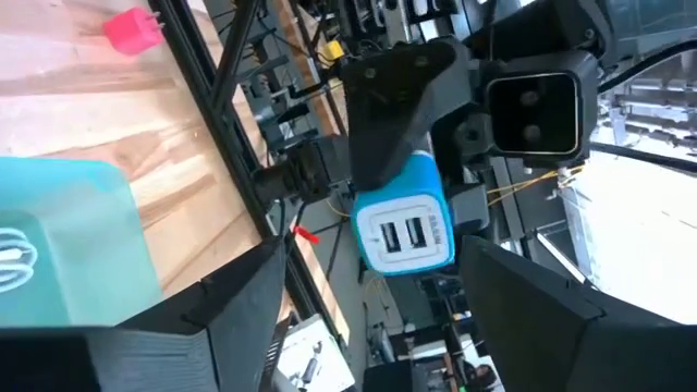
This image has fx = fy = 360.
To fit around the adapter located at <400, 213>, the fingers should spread 0.032 m.
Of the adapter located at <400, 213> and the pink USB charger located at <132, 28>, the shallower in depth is the adapter.
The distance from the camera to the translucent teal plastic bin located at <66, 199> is 0.227 m.
